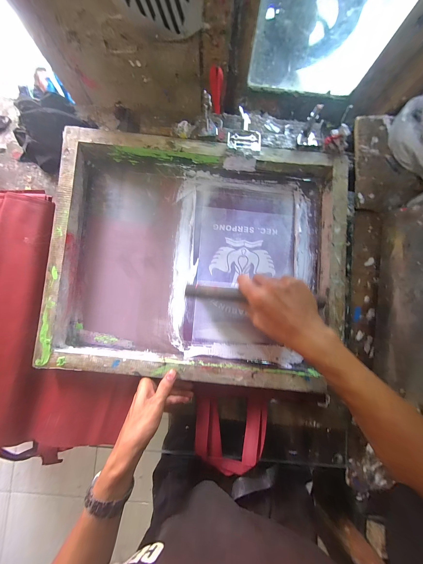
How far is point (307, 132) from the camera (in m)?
0.352
